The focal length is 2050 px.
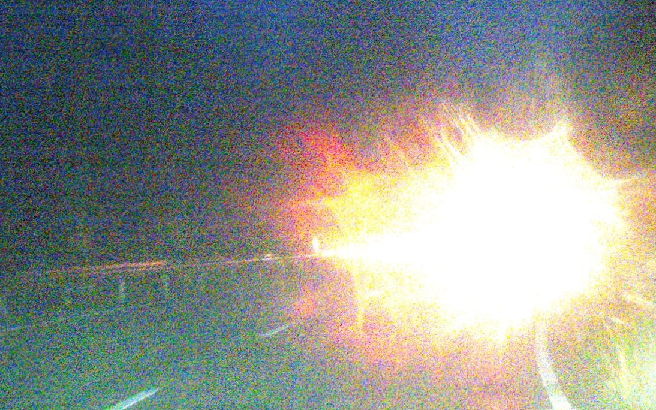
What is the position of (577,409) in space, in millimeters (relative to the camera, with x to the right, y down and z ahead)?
(1986, 1614, 16251)

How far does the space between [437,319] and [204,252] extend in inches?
1163

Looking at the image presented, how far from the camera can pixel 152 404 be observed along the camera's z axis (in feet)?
54.4

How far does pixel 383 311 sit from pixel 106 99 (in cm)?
1730

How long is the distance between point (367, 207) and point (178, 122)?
2922cm

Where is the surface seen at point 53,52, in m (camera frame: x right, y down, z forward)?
(-6.21, -3.43, 46.90)

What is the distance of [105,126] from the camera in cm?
4692

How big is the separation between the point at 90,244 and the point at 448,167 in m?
17.2

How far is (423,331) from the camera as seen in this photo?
102ft

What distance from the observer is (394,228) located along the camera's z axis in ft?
103

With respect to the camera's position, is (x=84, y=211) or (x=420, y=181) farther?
(x=84, y=211)

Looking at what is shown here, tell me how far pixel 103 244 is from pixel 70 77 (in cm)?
385

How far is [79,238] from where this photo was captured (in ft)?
153

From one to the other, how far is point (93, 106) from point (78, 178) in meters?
1.69

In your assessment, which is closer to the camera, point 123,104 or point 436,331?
point 436,331

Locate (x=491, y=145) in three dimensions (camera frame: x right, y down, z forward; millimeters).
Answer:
(2482, -901, 31227)

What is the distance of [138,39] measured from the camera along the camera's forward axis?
4811 cm

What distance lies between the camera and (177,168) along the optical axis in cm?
6035

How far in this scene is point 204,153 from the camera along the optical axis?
60608 mm

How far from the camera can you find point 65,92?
1846 inches
